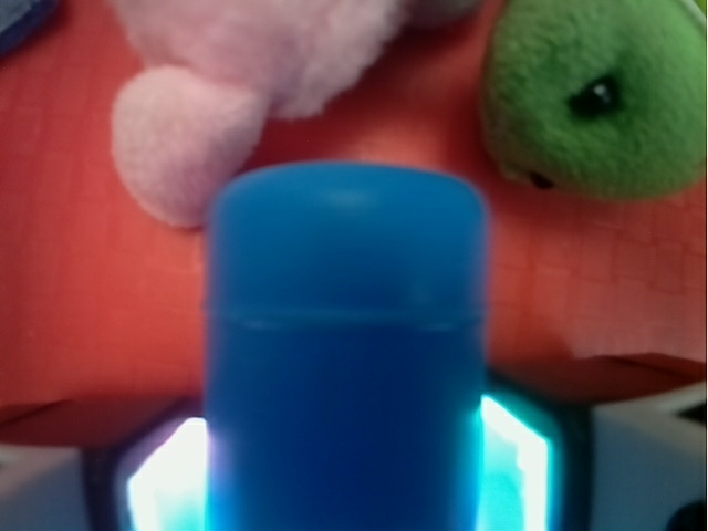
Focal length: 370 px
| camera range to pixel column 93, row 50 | 61 millimeters |
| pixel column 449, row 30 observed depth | 62 millimeters |
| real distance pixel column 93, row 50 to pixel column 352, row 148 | 50 millimeters |
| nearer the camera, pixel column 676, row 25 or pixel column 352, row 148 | pixel column 676, row 25 |
